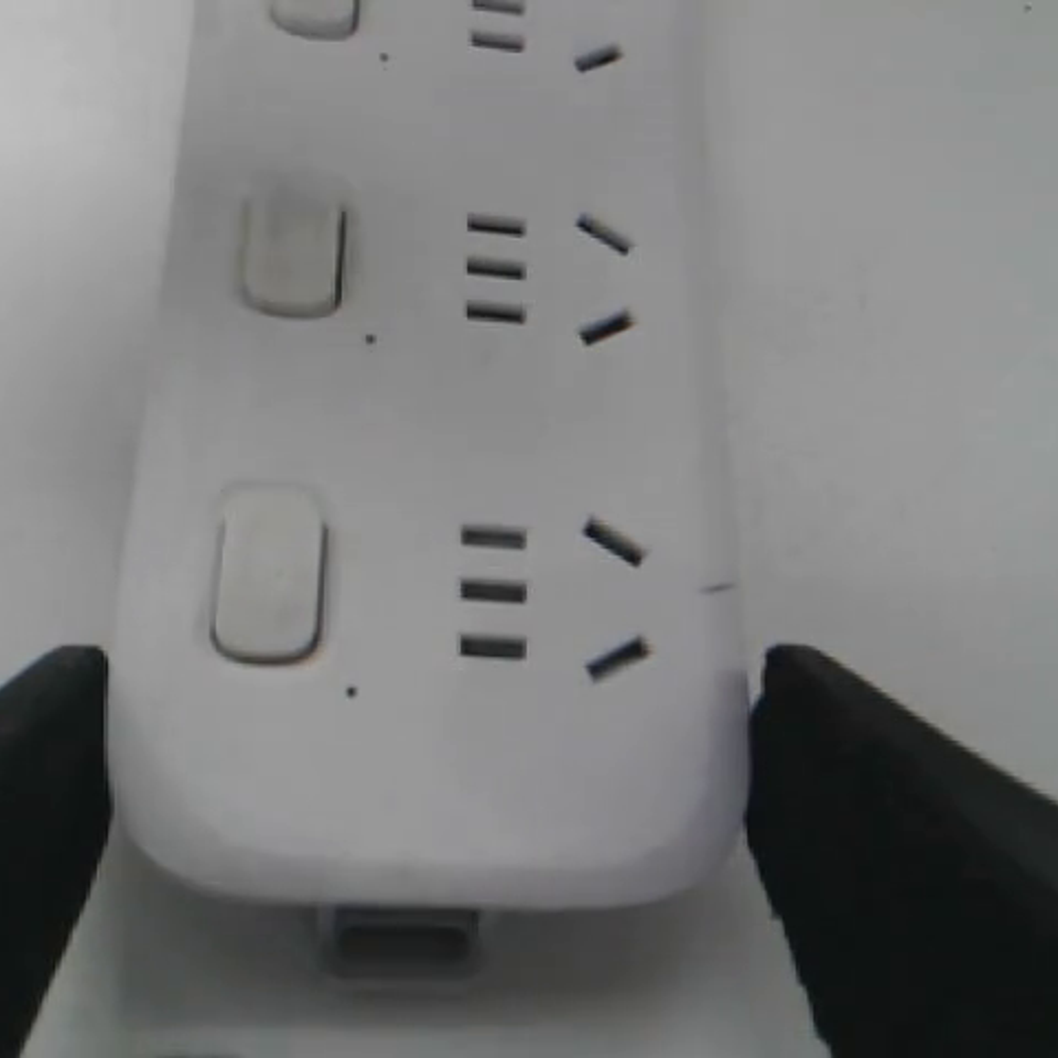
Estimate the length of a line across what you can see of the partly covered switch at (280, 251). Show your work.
Actual size ≈ 1.2 cm
Edges: (244, 250), (343, 254)
Size in the image = √((343 - 244)² + (254 - 250)²) = 99 px
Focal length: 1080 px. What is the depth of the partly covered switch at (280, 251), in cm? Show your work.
Depth = focal length · actual size / size in the image = 1080 · 1.2 / 99 = 13.1 cm
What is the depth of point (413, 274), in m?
0.129
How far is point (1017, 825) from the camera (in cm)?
8.4
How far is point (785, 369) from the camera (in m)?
0.171
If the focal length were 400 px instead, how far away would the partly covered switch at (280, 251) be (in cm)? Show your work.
Depth = focal length · actual size / size in the image = 400 · 1.2 / 99 = 4.8 cm
